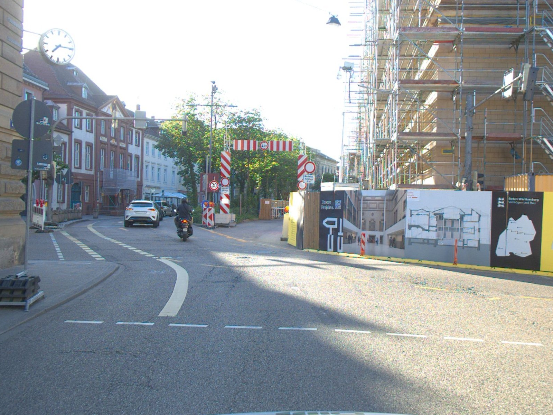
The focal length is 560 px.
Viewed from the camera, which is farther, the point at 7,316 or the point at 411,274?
the point at 411,274

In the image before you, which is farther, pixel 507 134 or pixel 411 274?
pixel 507 134

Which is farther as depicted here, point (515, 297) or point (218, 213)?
point (218, 213)

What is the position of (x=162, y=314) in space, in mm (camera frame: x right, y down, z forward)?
(-1593, 1434, 7886)

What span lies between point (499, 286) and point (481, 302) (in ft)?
6.96

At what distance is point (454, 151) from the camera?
23265mm

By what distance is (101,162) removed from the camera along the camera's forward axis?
62.5 m

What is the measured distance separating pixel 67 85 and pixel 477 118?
156ft

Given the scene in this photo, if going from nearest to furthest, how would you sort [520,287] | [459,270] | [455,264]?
1. [520,287]
2. [459,270]
3. [455,264]

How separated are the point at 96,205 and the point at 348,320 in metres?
57.2

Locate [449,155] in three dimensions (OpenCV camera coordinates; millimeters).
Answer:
(7515, -2132, 23982)

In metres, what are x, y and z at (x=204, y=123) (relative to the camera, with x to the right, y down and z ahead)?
(-6.53, -7.25, 51.03)

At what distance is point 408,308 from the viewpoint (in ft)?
28.4

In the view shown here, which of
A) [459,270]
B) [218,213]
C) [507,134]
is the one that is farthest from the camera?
[218,213]

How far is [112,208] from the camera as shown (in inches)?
2568

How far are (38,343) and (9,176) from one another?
7.81m

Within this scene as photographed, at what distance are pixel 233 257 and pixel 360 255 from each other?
3.99 meters

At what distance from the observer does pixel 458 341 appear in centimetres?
660

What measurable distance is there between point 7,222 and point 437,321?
984cm

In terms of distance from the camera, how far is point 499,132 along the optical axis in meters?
22.0

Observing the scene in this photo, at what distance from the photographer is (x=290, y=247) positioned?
20.1 m

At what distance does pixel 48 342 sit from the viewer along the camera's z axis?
6249 mm

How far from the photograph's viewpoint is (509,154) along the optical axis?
2335cm
